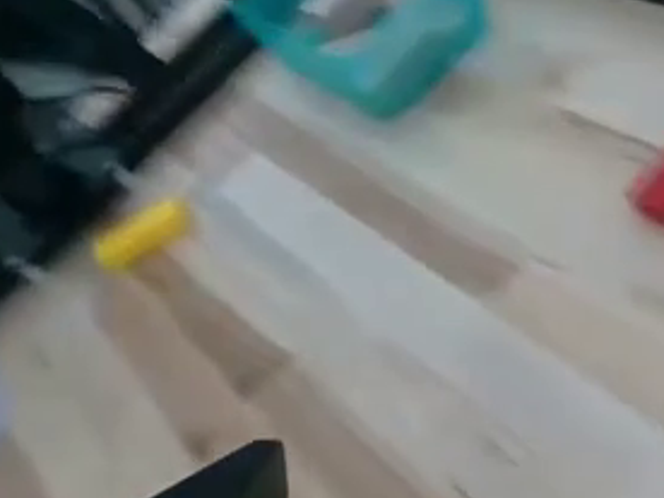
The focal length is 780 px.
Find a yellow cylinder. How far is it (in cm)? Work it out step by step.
Pixel: (162, 220)
Opposite edges: (96, 259), (188, 207)
Size in the image = sqrt((188 - 96)**2 + (259 - 207)**2) = 106 px
Physical size ~ 8.1 cm
Distance = focal length * physical size / size in the image = 780 * 8.1 / 106 = 59.6 cm
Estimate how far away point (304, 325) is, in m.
0.481
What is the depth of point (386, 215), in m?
0.502
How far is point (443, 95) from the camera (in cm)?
53.9
